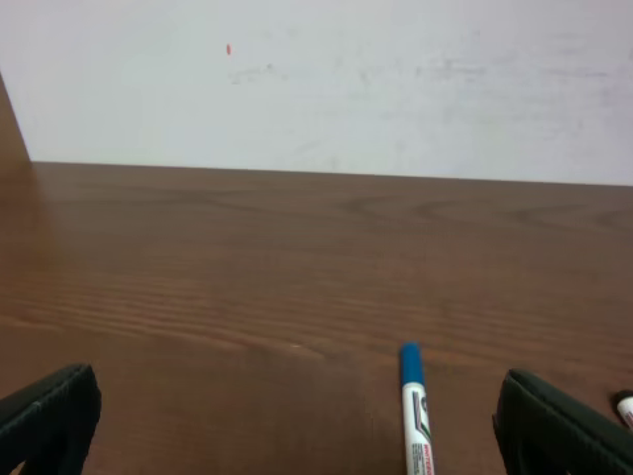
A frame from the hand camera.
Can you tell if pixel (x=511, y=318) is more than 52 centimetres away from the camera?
No
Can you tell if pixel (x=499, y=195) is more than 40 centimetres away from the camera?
Yes
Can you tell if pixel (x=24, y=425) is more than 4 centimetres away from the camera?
Yes
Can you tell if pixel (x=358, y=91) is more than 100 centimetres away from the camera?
No
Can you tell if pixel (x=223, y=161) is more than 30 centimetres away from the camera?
Yes
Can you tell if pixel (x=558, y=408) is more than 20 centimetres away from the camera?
No
